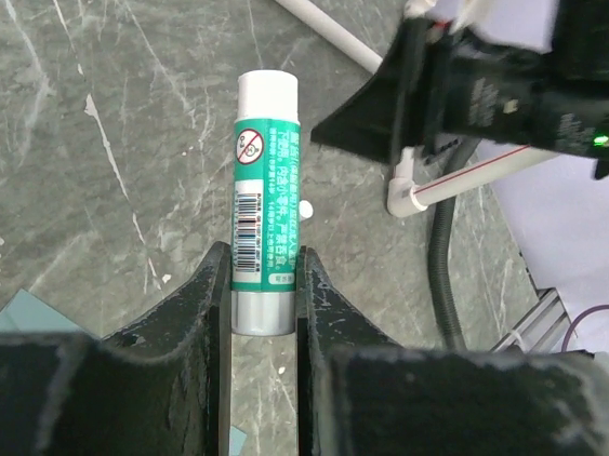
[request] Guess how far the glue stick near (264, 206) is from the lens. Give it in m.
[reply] About 0.126 m from the camera.
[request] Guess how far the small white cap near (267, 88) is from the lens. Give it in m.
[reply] About 0.130 m from the camera.
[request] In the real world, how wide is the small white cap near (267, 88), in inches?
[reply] My estimate is 0.6 in.
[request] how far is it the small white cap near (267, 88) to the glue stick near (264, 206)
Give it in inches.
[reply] About 1.3 in.
